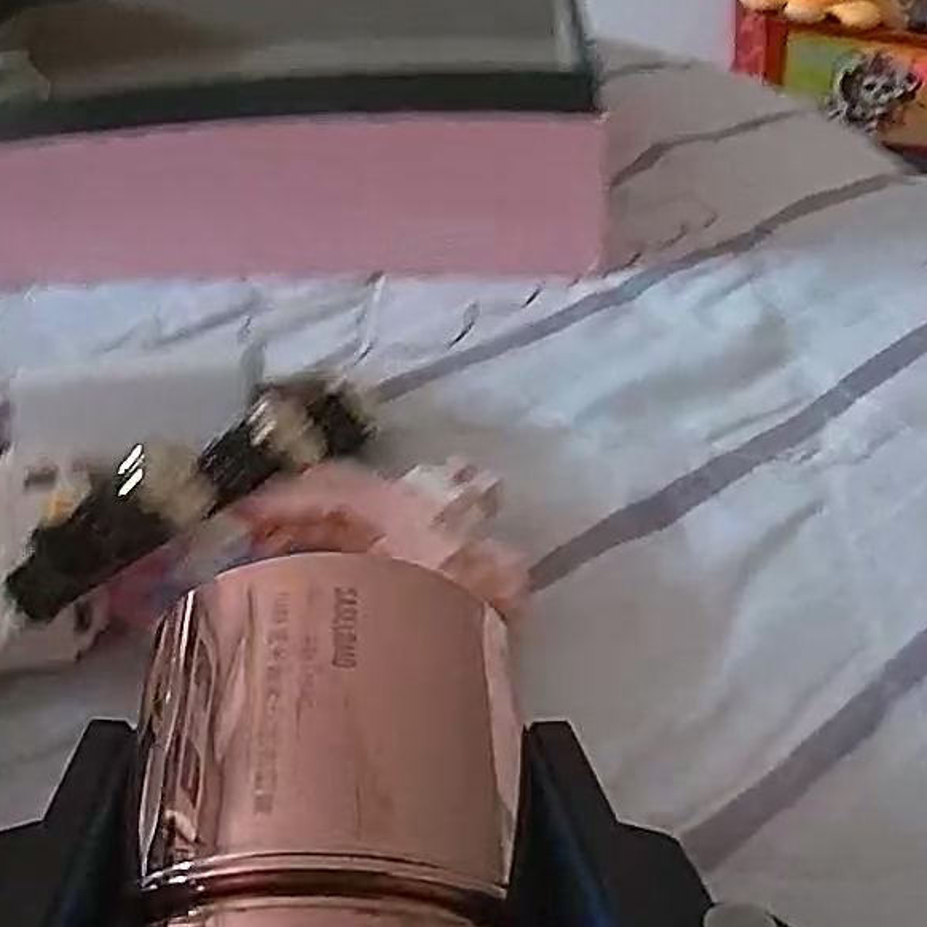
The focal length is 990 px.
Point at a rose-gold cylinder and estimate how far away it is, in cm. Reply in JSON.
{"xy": [327, 793], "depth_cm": 8.8}
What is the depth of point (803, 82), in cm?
102.1
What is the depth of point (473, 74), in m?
0.228
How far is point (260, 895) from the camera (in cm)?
8.2
